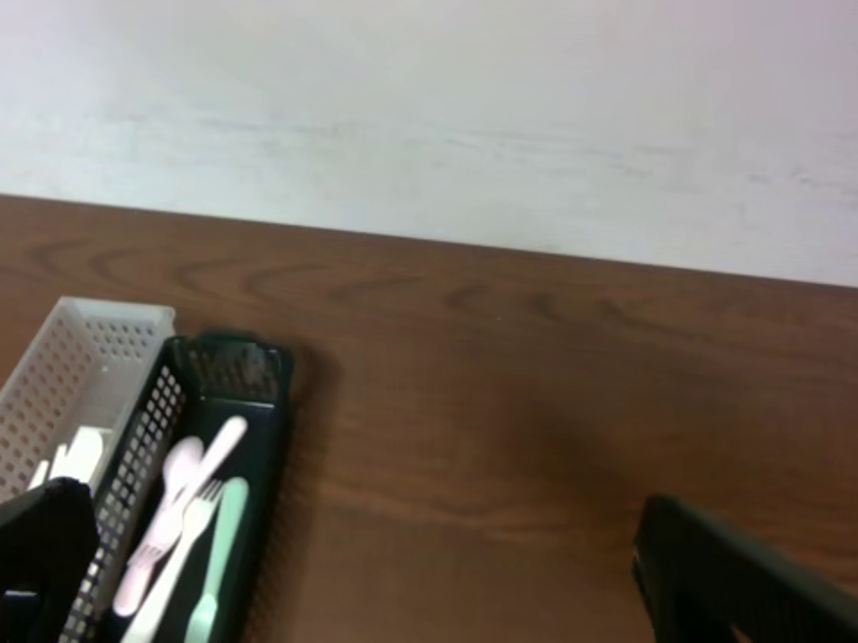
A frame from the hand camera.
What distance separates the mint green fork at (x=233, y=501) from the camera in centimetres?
50.9
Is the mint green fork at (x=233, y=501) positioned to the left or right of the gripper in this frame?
left
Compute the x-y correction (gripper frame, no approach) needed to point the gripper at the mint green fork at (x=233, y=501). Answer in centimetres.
11.5 to the left; 28.6 down
